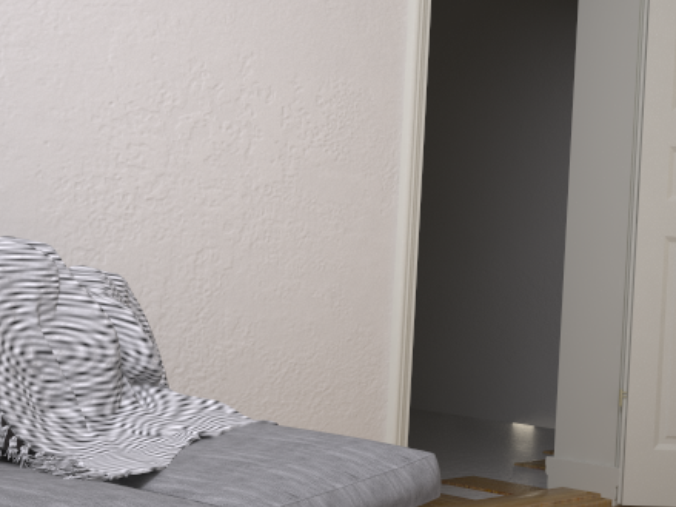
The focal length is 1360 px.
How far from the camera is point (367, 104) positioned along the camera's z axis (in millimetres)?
3837

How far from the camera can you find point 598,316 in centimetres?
484

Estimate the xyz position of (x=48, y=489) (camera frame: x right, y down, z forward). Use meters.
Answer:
(-0.42, 0.35, 2.05)

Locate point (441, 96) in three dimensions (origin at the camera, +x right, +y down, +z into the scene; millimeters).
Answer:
(596, -906, 7871)

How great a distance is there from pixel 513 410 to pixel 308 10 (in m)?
4.15

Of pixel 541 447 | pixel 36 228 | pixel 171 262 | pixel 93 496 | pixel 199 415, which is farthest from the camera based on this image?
pixel 541 447

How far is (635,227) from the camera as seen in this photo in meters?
4.74

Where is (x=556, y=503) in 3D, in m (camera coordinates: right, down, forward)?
(0.75, 0.85, 4.60)

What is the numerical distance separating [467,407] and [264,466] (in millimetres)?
5446

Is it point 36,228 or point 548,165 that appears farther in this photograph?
point 548,165

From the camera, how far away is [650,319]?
185 inches

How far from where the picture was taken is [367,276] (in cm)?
386

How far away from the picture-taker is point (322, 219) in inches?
147

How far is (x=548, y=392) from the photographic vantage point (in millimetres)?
7230

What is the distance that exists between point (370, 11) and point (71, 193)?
109cm

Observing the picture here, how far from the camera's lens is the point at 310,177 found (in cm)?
369

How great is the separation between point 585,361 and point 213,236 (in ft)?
6.23

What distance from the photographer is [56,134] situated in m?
3.15

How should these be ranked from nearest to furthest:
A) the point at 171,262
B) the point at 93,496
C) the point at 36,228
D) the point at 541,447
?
the point at 93,496, the point at 36,228, the point at 171,262, the point at 541,447

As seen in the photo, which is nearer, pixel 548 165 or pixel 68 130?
pixel 68 130

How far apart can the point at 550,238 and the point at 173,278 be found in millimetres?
4174

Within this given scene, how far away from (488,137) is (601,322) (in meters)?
2.92
